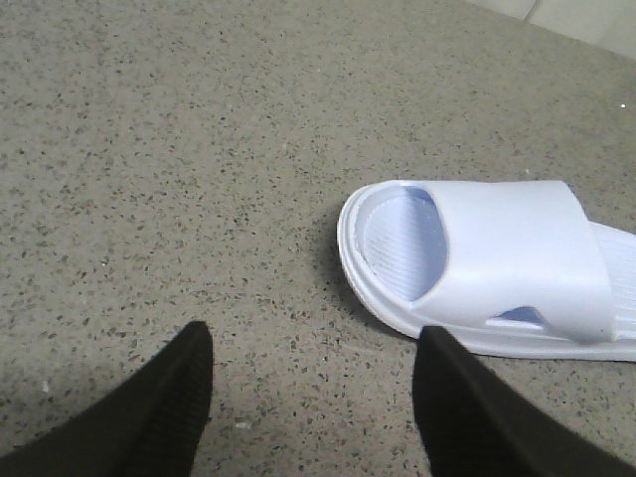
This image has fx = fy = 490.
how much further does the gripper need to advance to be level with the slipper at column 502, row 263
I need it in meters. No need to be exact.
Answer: about 0.11 m
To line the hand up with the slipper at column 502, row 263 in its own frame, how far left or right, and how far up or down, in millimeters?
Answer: right 88 mm, then down 29 mm
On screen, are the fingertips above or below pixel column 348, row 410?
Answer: above
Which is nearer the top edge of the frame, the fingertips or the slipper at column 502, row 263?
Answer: the slipper at column 502, row 263
